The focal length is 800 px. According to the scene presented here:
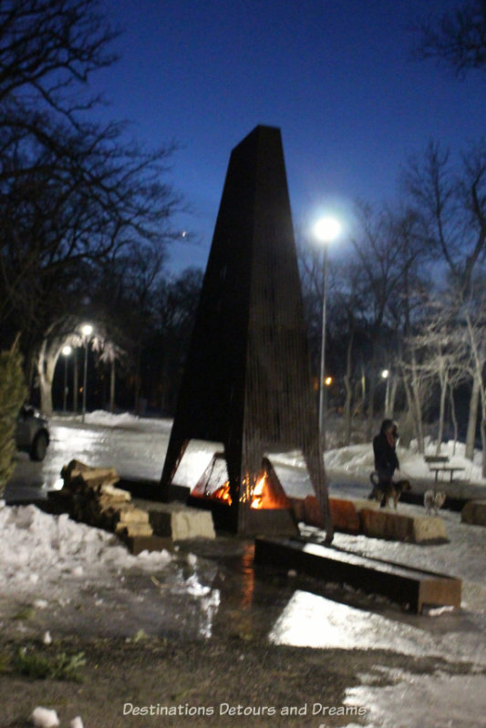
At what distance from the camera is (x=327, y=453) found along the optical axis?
3225 centimetres

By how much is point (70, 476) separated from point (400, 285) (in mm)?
31339

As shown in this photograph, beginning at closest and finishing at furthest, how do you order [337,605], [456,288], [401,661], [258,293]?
[401,661]
[337,605]
[258,293]
[456,288]

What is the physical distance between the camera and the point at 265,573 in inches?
406

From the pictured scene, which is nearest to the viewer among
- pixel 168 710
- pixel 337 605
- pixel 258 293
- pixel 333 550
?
pixel 168 710

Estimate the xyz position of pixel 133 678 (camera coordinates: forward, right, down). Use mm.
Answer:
(5820, -792, 2278)

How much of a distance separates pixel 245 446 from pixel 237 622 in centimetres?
502

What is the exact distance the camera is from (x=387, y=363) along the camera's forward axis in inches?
1852

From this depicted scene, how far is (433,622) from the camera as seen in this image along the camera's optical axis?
8250 mm

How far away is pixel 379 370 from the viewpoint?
5694 centimetres

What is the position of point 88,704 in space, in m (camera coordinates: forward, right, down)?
(5.21, -1.00, 2.21)

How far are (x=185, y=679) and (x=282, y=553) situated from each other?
478cm

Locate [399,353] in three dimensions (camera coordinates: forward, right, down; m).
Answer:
(41.59, 8.12, -0.52)

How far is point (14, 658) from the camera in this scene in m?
5.89

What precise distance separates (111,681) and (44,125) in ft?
42.7

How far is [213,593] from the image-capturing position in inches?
355

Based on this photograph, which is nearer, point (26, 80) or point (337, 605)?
point (337, 605)

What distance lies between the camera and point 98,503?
11523mm

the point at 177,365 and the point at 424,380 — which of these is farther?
the point at 177,365

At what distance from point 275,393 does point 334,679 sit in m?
7.30

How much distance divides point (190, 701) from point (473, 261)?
95.5 ft

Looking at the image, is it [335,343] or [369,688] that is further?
[335,343]

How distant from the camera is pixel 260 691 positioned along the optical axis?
5.76 m
